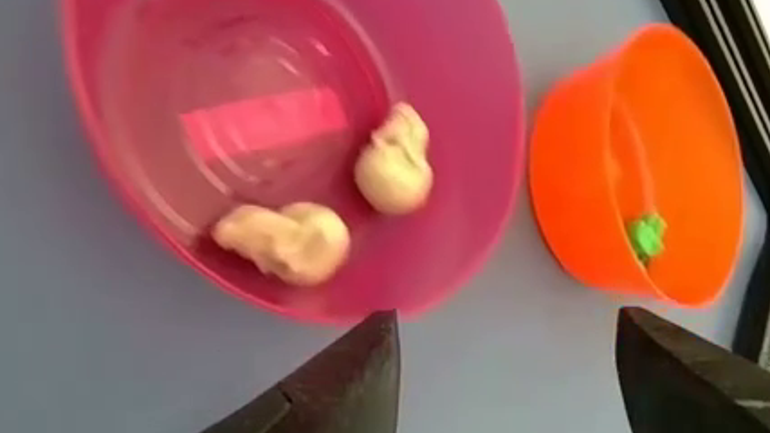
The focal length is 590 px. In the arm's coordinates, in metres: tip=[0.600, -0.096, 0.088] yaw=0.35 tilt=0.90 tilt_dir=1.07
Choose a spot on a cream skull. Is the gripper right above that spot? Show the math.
Cream skull: at (293, 240)
Spot straight below the gripper: (284, 344)
Offset right in the picture ≈ -0.011 m
Offset up in the picture ≈ 0.026 m
Picture right, in the arm's axes = (cos(yaw), sin(yaw)) = (cos(0.35), sin(0.35)) = (0.939, 0.343)
Picture up, in the arm's axes = (-sin(yaw), cos(yaw)) = (-0.343, 0.939)
Move = offset right * picture right + offset up * picture up = -0.011 * (0.939, 0.343) + 0.026 * (-0.343, 0.939) = (-0.019, 0.021) m
Target = tip + move = (0.600, -0.096) + (-0.019, 0.021) = (0.581, -0.075) m
Distance to move = sqrt((-0.019)^2 + 0.021^2) = 0.028 m
Lined up (within 0.02 m)? 0.028 >= 0.02, so no
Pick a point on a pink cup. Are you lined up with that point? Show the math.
Pink cup: at (256, 29)
Spot straight below the gripper: (284, 344)
Offset right in the picture ≈ -0.018 m
Offset up in the picture ≈ 0.088 m
Picture right, in the arm's axes = (cos(yaw), sin(yaw)) = (cos(0.35), sin(0.35)) = (0.939, 0.343)
Picture up, in the arm's axes = (-sin(yaw), cos(yaw)) = (-0.343, 0.939)
Move = offset right * picture right + offset up * picture up = -0.018 * (0.939, 0.343) + 0.088 * (-0.343, 0.939) = (-0.047, 0.076) m
Target = tip + move = (0.600, -0.096) + (-0.047, 0.076) = (0.553, -0.020) m
Distance to move = sqrt((-0.047)^2 + 0.076^2) = 0.089 m
Lined up (within 0.02 m)? 0.089 >= 0.02, so no
